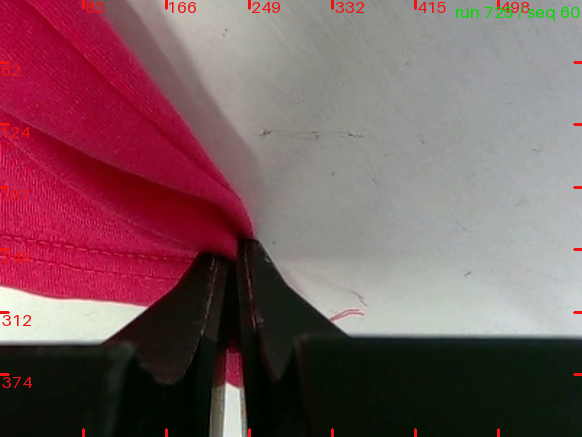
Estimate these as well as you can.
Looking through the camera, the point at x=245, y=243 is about 13cm away.
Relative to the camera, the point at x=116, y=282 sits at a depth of 15cm.
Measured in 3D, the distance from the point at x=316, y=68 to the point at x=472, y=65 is 3cm.
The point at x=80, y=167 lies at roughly 11cm from the camera.
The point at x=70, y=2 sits 8cm from the camera.
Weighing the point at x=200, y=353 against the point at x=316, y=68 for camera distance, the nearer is the point at x=200, y=353.
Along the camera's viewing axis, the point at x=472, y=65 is 10cm out.
